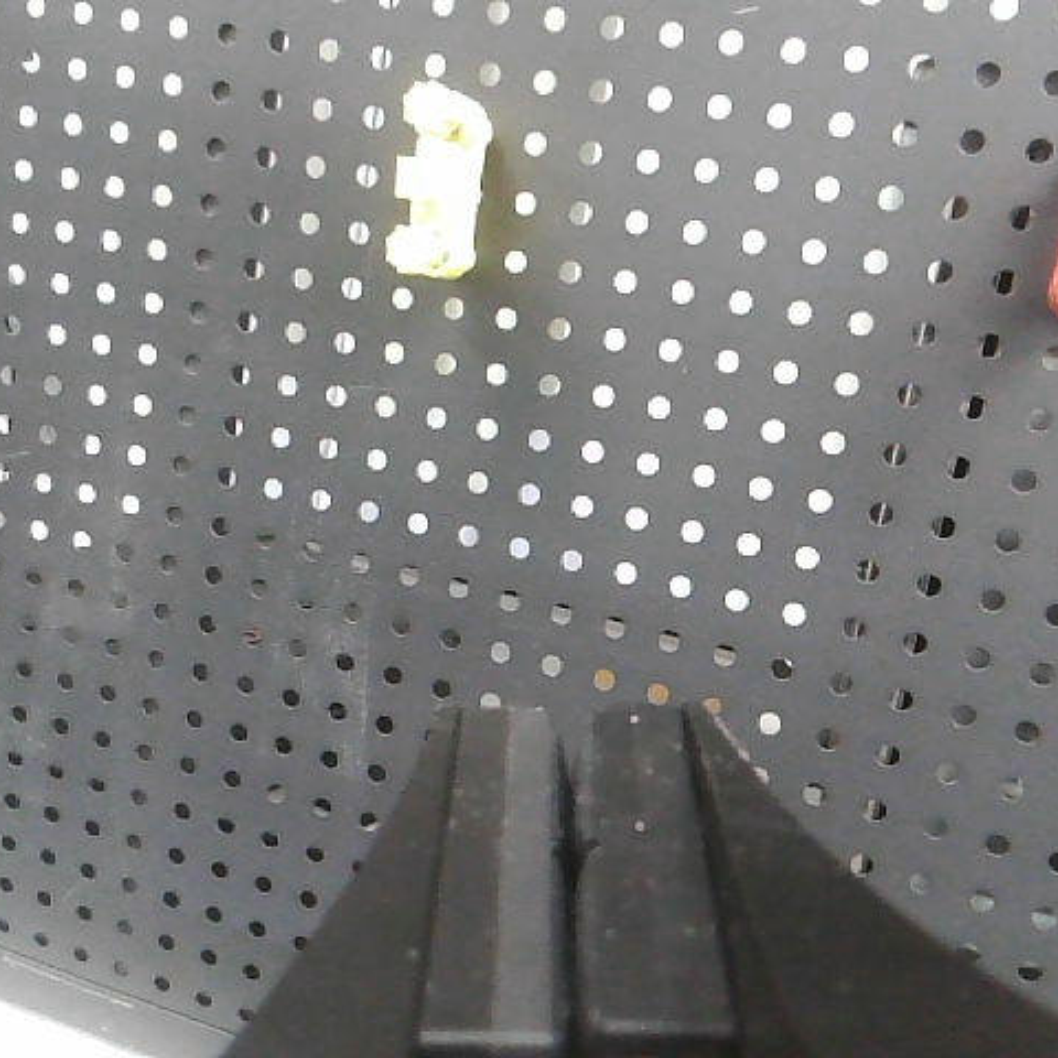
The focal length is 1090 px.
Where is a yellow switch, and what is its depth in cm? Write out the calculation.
Location: (437, 179)
Endpoints: (429, 278), (450, 88)
Apparent span = sqrt((450 - 429)^2 + (278 - 88)^2) = 191 px
Physical span: about 4.9 cm
Depth = focal length * physical span / apparent span = 1090 * 4.9 / 191 = 28.0 cm
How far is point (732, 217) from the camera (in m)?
0.30
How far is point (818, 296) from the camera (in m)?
0.29
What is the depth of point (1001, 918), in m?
0.30
